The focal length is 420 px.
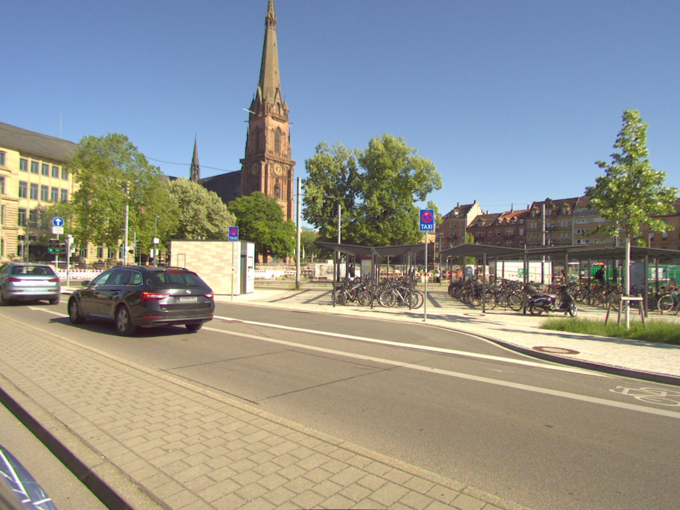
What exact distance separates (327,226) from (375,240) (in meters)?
9.57

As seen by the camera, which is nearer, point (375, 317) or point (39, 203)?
point (375, 317)

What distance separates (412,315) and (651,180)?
24.9ft

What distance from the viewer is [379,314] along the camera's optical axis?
14.7 m

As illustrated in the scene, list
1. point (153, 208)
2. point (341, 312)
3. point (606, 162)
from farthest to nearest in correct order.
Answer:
point (153, 208) > point (341, 312) > point (606, 162)

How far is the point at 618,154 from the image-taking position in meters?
11.6

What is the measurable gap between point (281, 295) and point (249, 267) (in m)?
2.44

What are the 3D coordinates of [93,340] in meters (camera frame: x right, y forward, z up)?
(-4.87, 8.43, -1.64)

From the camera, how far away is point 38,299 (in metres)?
15.4

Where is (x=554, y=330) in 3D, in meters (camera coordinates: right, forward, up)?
(5.81, 11.44, -2.00)

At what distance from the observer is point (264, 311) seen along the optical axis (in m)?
15.2

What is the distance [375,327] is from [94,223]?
5971 centimetres

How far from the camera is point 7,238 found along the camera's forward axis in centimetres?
6650

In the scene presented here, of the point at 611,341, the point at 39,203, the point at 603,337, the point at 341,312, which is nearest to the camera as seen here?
the point at 611,341

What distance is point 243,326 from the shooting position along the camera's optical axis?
37.7 feet

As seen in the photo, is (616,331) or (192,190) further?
(192,190)

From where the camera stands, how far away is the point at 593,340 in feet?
31.0

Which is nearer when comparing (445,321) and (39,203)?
(445,321)

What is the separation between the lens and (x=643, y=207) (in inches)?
420

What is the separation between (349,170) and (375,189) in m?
8.57

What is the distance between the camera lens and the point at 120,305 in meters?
9.24

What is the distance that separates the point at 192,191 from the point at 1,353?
70.2m

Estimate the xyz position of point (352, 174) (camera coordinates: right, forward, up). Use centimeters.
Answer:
(197, 6611, 1220)
